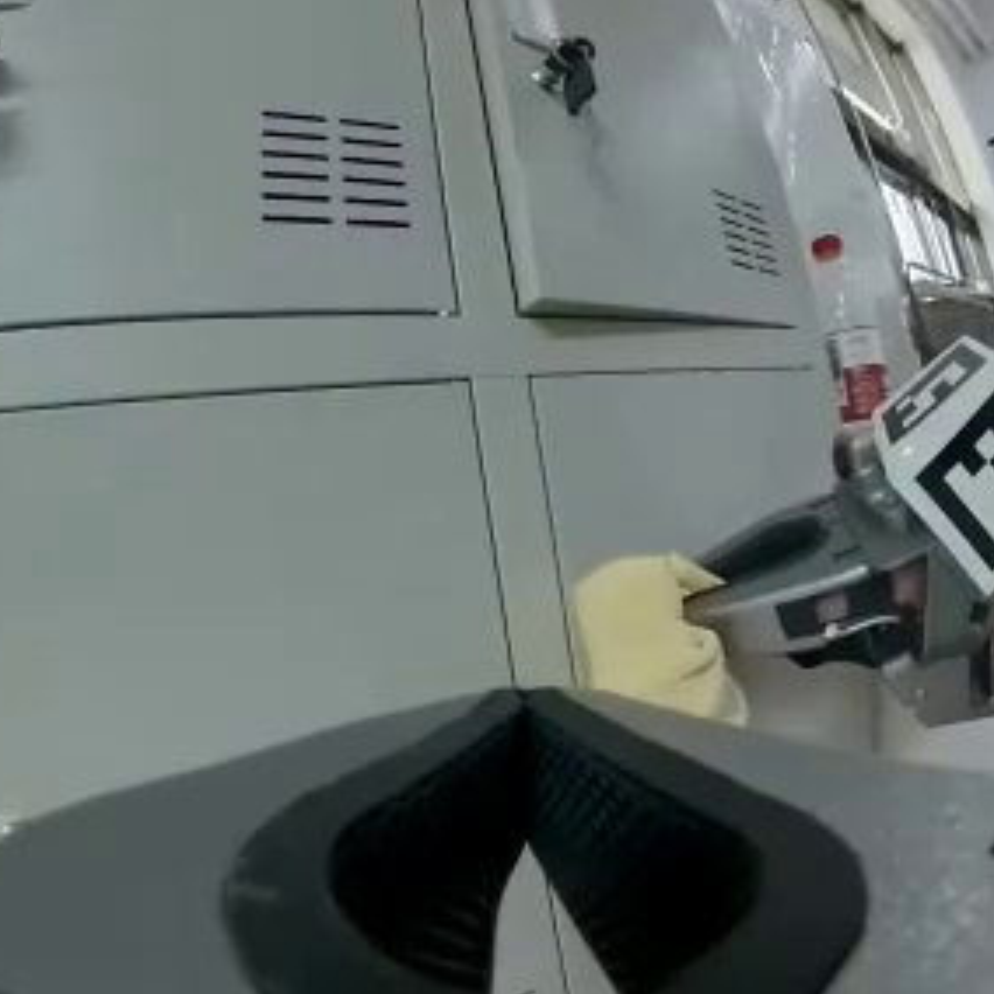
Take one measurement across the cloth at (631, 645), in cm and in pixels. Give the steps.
Actual span ~ 6.7 cm
Opposite edges: (576, 651), (719, 638)
Span in pixels = sqrt((719 - 576)**2 + (651 - 638)**2) = 144 px
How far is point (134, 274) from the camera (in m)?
0.18
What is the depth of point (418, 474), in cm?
22.1
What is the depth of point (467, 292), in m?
0.25
